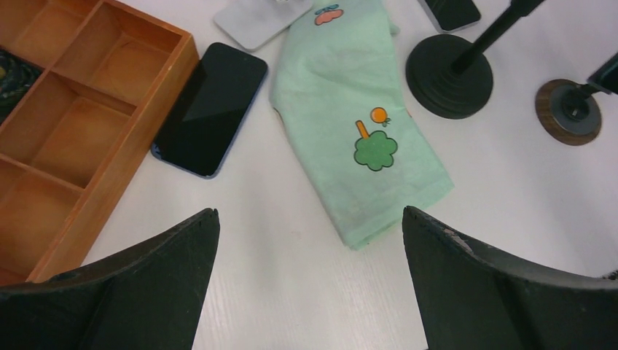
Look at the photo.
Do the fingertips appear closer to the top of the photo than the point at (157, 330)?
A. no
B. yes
B. yes

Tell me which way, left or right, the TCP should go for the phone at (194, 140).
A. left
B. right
A. left

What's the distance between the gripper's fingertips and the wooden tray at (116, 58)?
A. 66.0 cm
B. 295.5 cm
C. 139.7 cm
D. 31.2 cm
D. 31.2 cm

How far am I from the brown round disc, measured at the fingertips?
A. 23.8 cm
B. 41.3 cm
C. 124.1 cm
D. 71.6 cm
B. 41.3 cm

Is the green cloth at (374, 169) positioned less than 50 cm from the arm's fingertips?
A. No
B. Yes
B. Yes

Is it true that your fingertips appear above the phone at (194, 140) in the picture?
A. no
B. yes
A. no

